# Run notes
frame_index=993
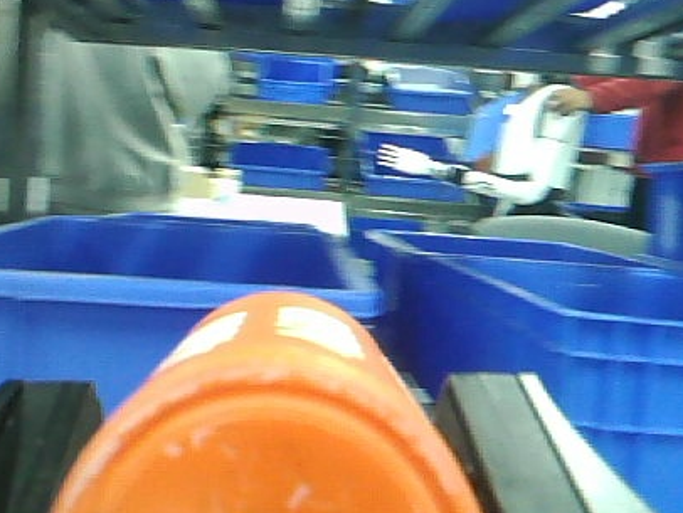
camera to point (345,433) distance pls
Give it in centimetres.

Roughly 8.8 cm from the viewpoint.

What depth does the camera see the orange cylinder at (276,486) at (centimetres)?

About 8.8 cm.

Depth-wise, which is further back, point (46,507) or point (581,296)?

It's point (581,296).

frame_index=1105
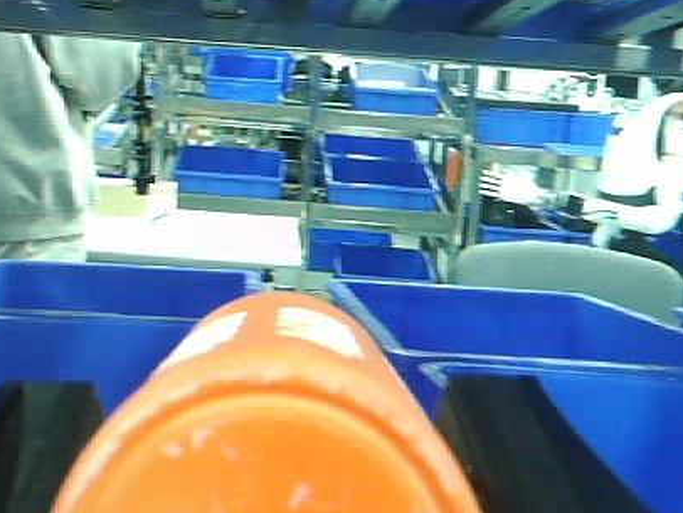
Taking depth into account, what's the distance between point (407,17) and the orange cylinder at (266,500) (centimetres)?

Roughly 94.1 cm.

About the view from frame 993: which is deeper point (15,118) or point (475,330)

Farther: point (15,118)

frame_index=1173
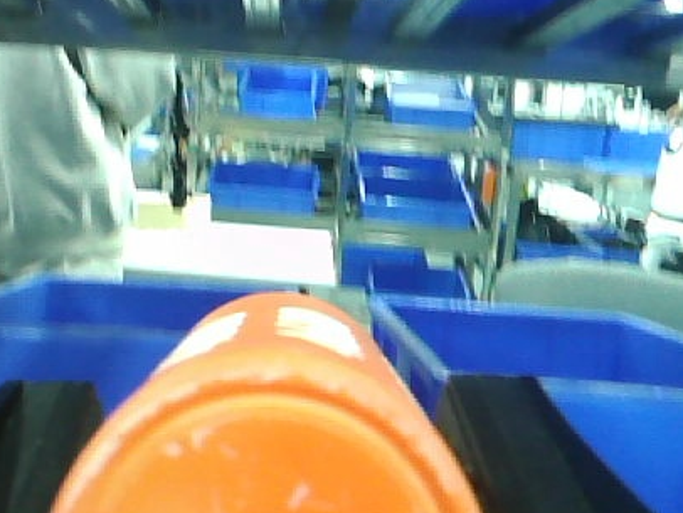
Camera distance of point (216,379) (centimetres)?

Its depth is about 9.2 cm.

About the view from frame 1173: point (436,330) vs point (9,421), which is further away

That would be point (436,330).

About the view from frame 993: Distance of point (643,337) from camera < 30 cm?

nope

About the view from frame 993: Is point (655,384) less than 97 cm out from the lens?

yep

